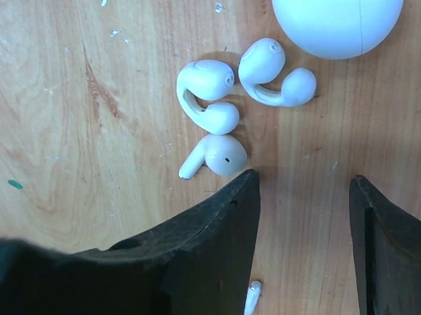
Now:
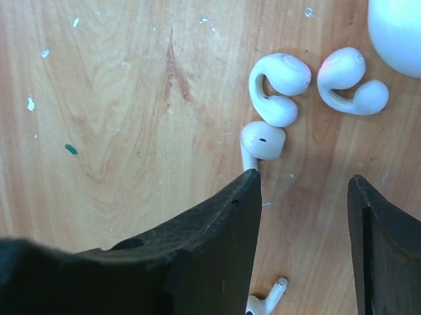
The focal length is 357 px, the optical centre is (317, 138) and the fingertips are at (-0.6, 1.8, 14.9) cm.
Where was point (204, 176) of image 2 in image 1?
[154, 191]
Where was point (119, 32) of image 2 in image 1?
[32, 58]
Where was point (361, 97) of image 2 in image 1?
[287, 88]
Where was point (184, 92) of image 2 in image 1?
[113, 109]
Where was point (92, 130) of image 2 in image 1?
[31, 162]
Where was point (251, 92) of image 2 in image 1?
[181, 102]
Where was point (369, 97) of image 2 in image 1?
[295, 87]
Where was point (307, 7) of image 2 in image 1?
[216, 2]
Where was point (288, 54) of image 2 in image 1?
[205, 58]
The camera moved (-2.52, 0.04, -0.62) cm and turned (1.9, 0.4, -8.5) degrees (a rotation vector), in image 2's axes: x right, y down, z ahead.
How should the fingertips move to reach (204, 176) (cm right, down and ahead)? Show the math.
Same point in image 1: (154, 191)
Lens distortion: small
With the camera's turn undone = (154, 191) rotated by (-1.9, -0.4, 8.5) degrees = (143, 178)
Shift in x = 143 - 204 = -61 px
Pixels from centre = 143 - 317 = -174 px
Depth = (focal length * move right - pixels from centre * move ahead) / shift = (357 * (-2.52) - (-174) * (-0.62)) / (-61) = (-899.64 - 107.88) / (-61) = -1007.52 / (-61) = 16.5 cm
Right of the camera = (x - centre x) * depth / focal length = (204 - 317) * 16.5 / 357 = -5.2 cm
Down from the camera = (y - centre y) * depth / focal length = (176 - 138) * 16.5 / 357 = 1.8 cm
Offset = (right, down, depth) - fingertips = (-5.2, 1.8, 16.5) - (-0.6, 1.8, 14.9) = (-4.6, 0.0, 1.6) cm
Would closing now pinch that exact spot? maybe
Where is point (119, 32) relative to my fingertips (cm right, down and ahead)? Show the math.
Same point in image 1: (32, 58)
Lens distortion: small
With the camera's turn undone = (32, 58) rotated by (-1.9, -0.4, 8.5) degrees = (45, 29)
Shift in x = 45 - 119 = -74 px
Pixels from centre = 45 - 317 = -272 px
Depth = (focal length * move right - pixels from centre * move ahead) / shift = (357 * (-2.52) - (-272) * (-0.62)) / (-74) = (-899.64 - 168.64) / (-74) = -1068.28 / (-74) = 14.4 cm
Right of the camera = (x - centre x) * depth / focal length = (119 - 317) * 14.4 / 357 = -8.0 cm
Down from the camera = (y - centre y) * depth / focal length = (32 - 138) * 14.4 / 357 = -4.3 cm
Offset = (right, down, depth) - fingertips = (-8.0, -4.3, 14.4) - (-0.6, 1.8, 14.9) = (-7.4, -6.1, -0.5) cm
Would closing now pinch that exact spot? no
